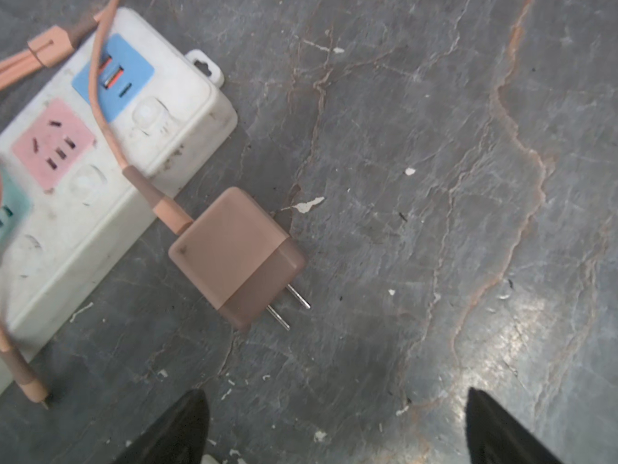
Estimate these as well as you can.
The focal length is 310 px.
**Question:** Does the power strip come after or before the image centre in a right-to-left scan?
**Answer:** After

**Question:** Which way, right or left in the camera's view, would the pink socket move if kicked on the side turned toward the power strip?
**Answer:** Left

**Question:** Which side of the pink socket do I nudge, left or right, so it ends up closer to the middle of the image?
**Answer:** Left

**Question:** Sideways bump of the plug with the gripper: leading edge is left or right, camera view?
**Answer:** Left

